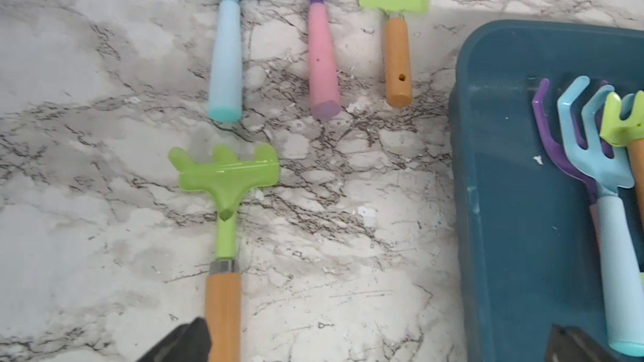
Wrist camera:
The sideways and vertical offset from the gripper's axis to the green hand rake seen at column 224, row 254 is 0.106 m to the left and 0.097 m down.
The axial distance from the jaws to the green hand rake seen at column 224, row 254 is 0.129 m.
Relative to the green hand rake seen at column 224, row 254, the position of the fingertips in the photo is lower.
